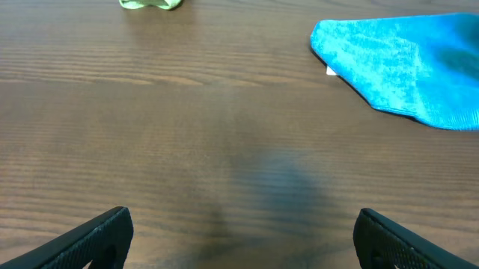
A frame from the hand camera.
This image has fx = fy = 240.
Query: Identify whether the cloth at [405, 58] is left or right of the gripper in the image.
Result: right
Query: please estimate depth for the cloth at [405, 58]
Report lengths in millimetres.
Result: 328
